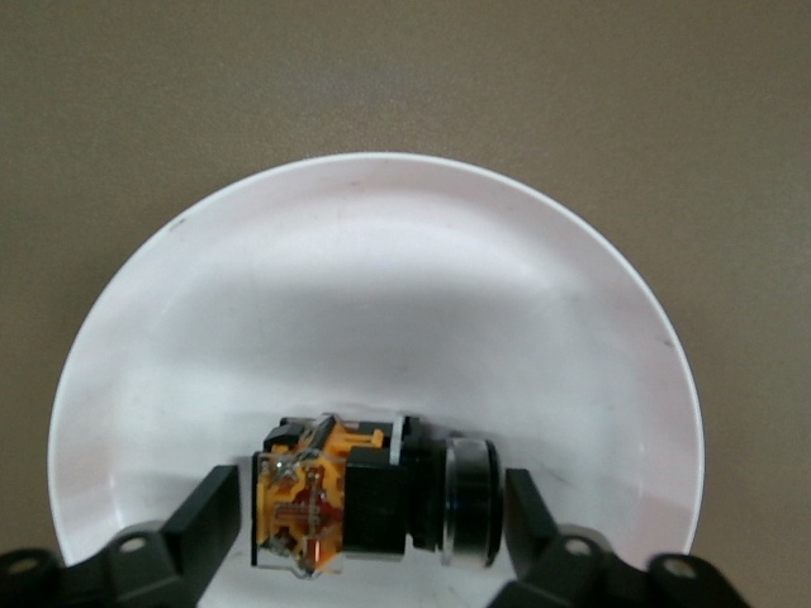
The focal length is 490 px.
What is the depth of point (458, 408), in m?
0.155
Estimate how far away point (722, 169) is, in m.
0.149
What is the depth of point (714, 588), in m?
0.094
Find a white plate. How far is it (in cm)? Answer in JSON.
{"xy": [356, 285], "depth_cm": 14.8}
